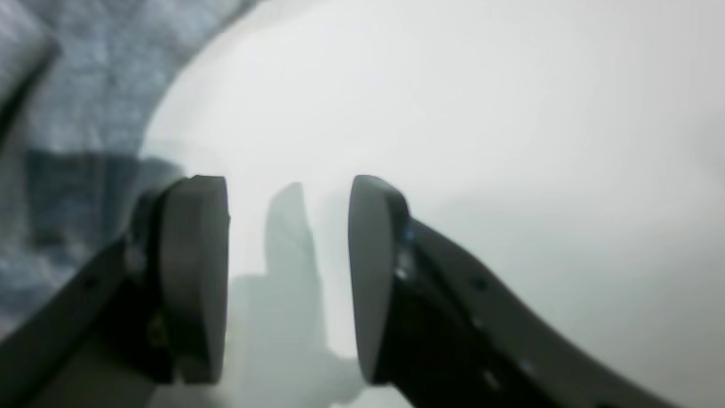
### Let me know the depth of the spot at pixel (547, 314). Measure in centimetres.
Close to 19.5 cm.

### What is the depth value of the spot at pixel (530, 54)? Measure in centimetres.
Estimated at 16.0 cm.

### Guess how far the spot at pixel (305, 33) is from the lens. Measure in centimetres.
It's about 13.9 cm away.

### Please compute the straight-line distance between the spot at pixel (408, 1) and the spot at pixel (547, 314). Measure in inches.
Roughly 5.0 in in a straight line.

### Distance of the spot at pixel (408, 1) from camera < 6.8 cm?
no

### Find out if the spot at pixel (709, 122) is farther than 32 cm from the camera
no

